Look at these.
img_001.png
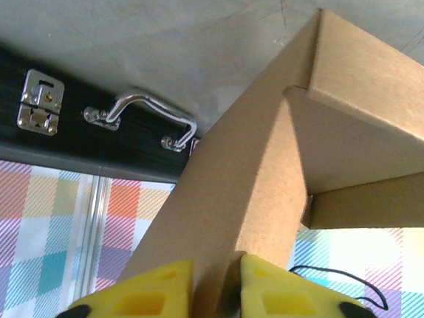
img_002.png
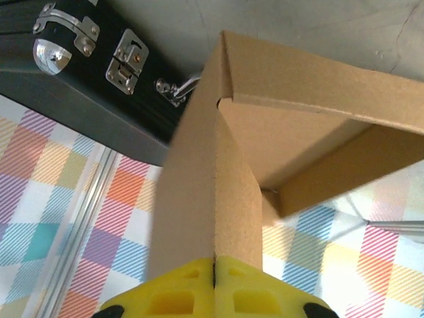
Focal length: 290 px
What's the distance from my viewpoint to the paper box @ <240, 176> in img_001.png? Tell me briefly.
Depth: 0.108 meters.

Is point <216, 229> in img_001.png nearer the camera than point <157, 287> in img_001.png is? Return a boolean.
False

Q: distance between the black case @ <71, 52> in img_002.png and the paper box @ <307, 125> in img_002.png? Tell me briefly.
My estimate is 0.163 meters.

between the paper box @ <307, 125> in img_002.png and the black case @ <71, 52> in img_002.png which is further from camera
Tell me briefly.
The paper box is deeper.

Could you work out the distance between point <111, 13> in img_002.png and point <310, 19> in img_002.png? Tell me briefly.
Estimated: 0.129 meters.

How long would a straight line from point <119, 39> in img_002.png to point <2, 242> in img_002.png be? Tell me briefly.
Estimated: 0.526 meters.

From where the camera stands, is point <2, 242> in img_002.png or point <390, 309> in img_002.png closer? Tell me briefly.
That's point <2, 242> in img_002.png.

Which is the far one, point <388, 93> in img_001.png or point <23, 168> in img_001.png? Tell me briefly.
Point <23, 168> in img_001.png, I'd say.

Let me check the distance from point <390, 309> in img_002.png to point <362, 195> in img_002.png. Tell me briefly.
0.441 meters or so.

